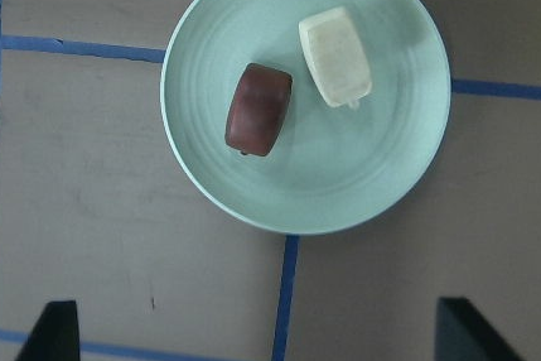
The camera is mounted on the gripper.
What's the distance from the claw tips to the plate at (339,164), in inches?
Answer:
About 11.3 in
